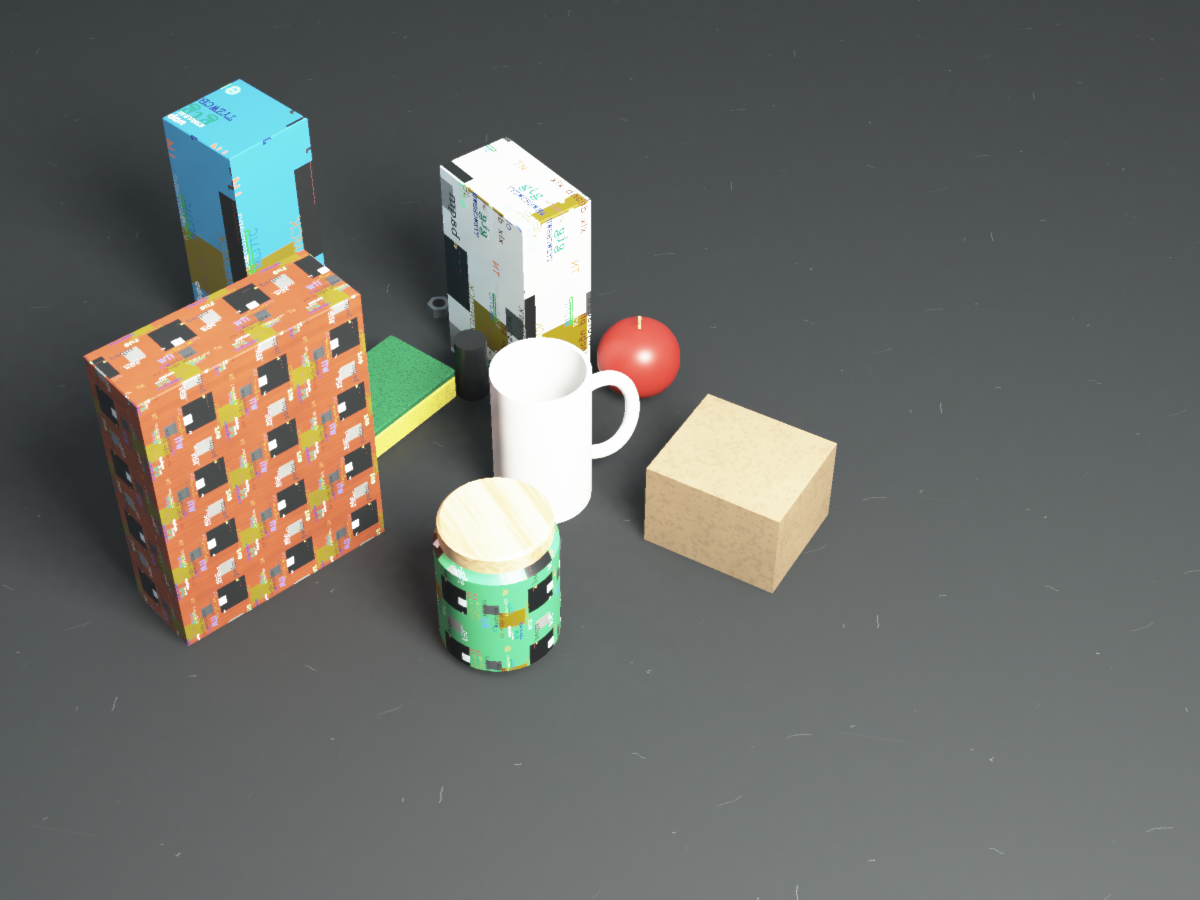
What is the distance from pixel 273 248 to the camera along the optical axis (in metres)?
1.38

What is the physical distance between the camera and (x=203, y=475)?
3.823 feet

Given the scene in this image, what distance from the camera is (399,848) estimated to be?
1.13 meters

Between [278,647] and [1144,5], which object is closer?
[278,647]

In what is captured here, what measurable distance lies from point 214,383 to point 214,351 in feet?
0.06

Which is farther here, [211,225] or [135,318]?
[135,318]

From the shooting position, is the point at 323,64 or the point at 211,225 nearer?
the point at 211,225

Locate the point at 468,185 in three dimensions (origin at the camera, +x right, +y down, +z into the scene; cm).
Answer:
(-9.1, -18.4, 132.4)

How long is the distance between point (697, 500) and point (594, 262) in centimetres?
34.3

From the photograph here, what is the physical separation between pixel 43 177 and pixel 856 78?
726mm

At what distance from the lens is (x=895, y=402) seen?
141.9 centimetres

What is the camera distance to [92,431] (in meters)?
1.39

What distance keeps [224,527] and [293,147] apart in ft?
0.97

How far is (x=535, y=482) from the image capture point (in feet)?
4.25

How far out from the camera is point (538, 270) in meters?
1.32

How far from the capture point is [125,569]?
1291mm

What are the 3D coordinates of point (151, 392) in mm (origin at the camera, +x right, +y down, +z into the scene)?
(-260, -33, 1106)
